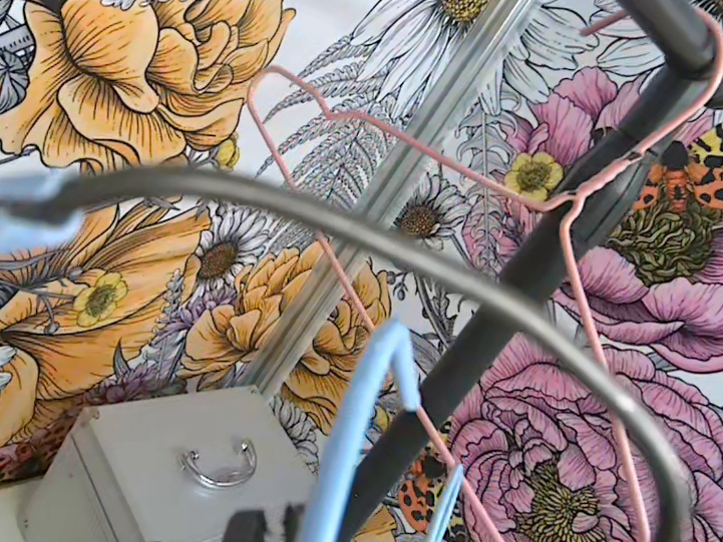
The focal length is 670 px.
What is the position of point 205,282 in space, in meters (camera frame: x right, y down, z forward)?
(-0.183, 0.009, 0.766)

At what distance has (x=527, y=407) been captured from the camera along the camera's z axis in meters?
0.811

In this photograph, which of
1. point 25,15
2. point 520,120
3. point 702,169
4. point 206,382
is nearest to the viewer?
point 25,15

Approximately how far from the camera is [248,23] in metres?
0.558

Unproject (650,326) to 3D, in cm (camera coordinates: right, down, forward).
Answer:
(28.7, 4.6, 74.1)

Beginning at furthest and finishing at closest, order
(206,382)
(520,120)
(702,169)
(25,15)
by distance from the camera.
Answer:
(206,382) > (520,120) > (702,169) > (25,15)

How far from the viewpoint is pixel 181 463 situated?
0.691 meters

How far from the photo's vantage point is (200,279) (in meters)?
0.754

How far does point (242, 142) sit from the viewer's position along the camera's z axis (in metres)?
0.652

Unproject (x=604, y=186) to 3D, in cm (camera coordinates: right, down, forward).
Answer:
(11.2, -3.9, 33.1)

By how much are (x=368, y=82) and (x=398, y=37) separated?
5.6cm

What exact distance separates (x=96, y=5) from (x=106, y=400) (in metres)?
0.476

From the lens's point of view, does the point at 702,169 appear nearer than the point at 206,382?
Yes

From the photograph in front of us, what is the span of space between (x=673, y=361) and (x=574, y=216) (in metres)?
0.460

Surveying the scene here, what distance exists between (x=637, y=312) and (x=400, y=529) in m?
0.381

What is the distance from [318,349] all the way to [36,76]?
0.589 m

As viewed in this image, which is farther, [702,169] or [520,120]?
[520,120]

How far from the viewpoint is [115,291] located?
0.666m

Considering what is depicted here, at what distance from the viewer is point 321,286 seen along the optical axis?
0.933 meters

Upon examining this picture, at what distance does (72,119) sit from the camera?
1.629 feet

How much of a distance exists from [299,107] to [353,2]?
11.3 centimetres

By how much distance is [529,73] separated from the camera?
2.632 feet

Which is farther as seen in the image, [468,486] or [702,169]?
[468,486]
